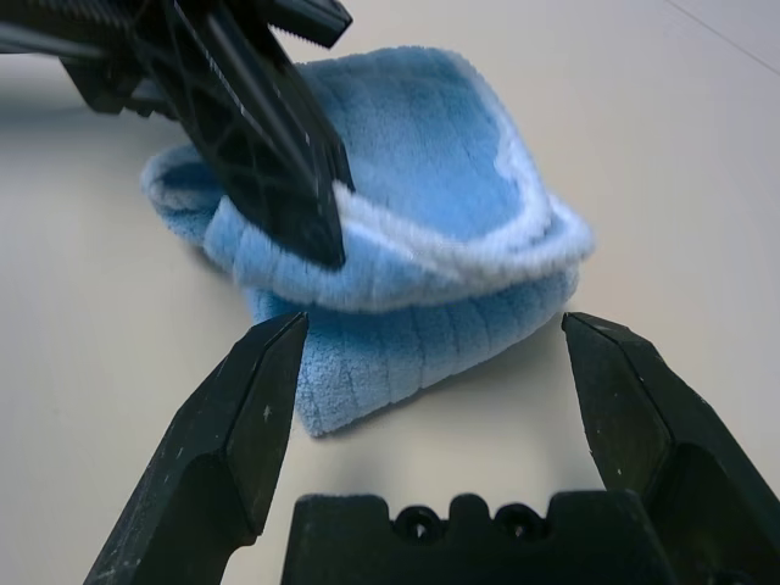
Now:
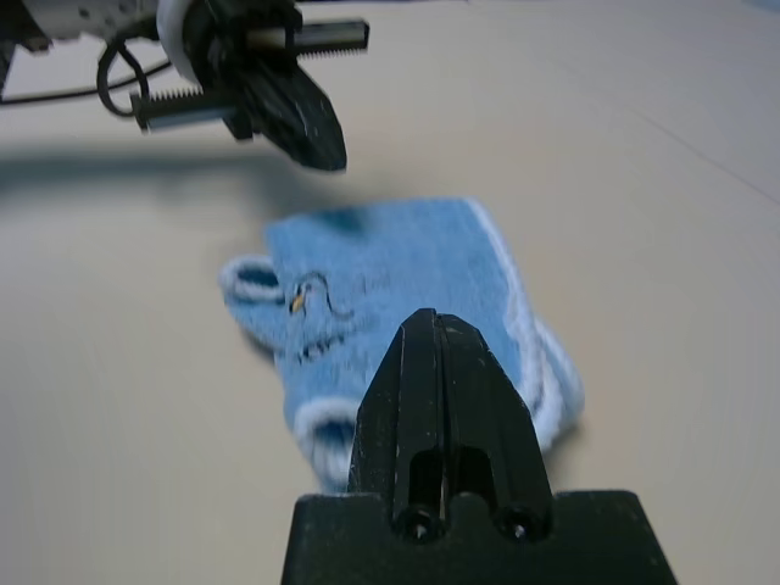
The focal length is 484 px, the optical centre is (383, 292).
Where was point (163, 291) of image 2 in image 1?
[71, 197]
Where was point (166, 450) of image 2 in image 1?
[94, 377]
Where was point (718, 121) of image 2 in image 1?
out of view
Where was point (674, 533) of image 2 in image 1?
hidden
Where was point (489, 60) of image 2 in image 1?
out of view
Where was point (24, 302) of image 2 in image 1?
out of view
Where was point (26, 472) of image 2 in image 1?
out of view
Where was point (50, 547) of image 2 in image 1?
out of view
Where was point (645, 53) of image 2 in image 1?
out of view
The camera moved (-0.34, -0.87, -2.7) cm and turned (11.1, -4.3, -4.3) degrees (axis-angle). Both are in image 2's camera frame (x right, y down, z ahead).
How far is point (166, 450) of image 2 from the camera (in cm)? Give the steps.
Same point in image 1: (94, 377)
Lens distortion: small
With the camera's turn undone = (94, 377) rotated by (-11.1, 4.3, 4.3) degrees = (120, 451)
Disparity in x = 120 - 166 = -46 px
Pixels from centre = 120 - 383 = -263 px
Depth = (focal length * move right - pixels from centre * move ahead) / disparity = (484 * (-0.34) - (-263) * (-2.7)) / (-46) = (-164.56 - 710.1) / (-46) = -874.66 / (-46) = 19.0 cm
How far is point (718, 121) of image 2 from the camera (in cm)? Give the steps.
Same point in image 1: out of view, so can't triangulate
Depth by eye ~ 49.2 cm
